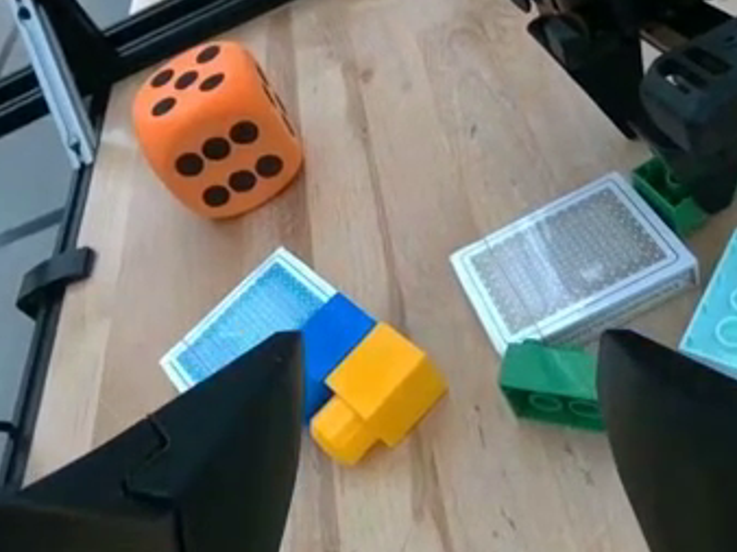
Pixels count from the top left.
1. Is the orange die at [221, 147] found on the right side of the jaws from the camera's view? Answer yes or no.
no
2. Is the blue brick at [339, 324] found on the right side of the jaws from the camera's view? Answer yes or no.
no
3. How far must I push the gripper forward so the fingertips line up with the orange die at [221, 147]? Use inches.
The orange die at [221, 147] is 12.2 inches ahead.
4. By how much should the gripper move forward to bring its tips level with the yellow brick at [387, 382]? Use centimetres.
About 16.0 centimetres along the axis.
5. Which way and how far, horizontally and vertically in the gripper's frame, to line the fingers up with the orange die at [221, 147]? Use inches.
Shift 4.2 inches left and 1.6 inches down.
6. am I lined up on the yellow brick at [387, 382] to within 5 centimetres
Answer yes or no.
no
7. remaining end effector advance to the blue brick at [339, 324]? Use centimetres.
The blue brick at [339, 324]: 19.5 centimetres.
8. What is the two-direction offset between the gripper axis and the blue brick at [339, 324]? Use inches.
Move the gripper 1.2 inches left and 3.8 inches down.
